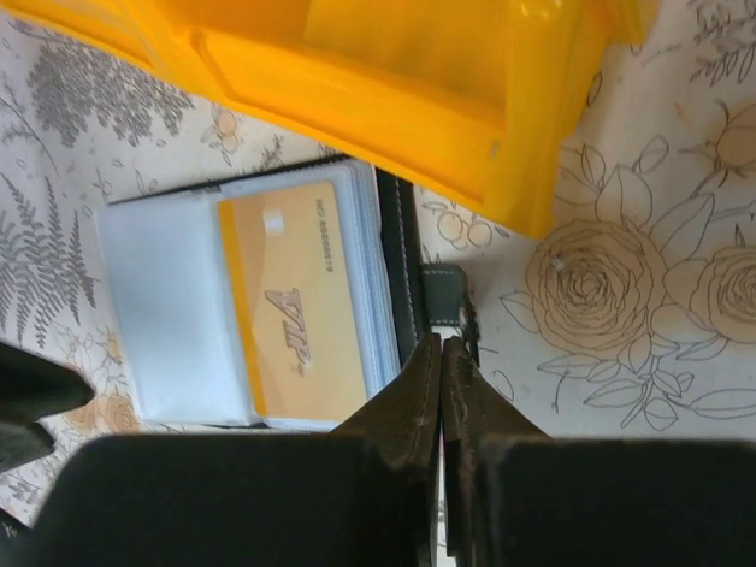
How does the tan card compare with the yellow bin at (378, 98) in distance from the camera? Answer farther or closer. farther
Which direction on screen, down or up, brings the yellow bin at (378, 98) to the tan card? down
